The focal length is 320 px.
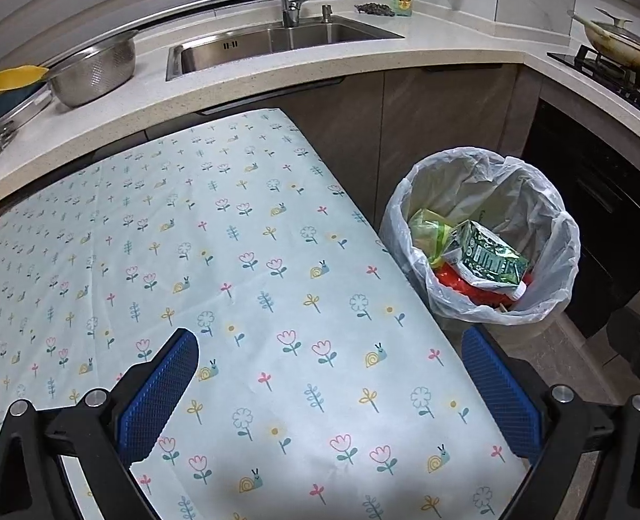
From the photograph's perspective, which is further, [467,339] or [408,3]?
[408,3]

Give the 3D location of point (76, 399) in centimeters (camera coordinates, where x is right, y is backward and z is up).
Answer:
(-23.3, -22.4, -14.0)

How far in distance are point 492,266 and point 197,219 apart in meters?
0.37

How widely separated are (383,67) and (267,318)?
570mm

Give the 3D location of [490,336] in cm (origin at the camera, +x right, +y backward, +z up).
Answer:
(5.6, -9.6, -2.7)

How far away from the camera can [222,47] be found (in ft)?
2.69

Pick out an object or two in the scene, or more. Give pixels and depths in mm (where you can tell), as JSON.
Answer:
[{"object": "steel colander", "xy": [93, 67], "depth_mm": 486}, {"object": "flowered tablecloth", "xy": [199, 260], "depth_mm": 322}, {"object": "sink", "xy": [273, 40], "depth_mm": 859}, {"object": "yellow bowl", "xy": [4, 88]}]

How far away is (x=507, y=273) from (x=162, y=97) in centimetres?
61.7

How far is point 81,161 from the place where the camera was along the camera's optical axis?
1.547ft

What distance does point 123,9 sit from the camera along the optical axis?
665mm

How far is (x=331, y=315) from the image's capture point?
275 mm

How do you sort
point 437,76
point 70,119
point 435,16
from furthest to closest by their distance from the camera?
point 435,16
point 437,76
point 70,119

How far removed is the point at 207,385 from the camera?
0.24m

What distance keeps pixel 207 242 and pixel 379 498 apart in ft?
0.96

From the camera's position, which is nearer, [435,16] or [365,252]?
[365,252]

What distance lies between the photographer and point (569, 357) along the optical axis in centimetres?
87.4

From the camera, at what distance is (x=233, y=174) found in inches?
16.16

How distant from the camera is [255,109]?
0.56 metres
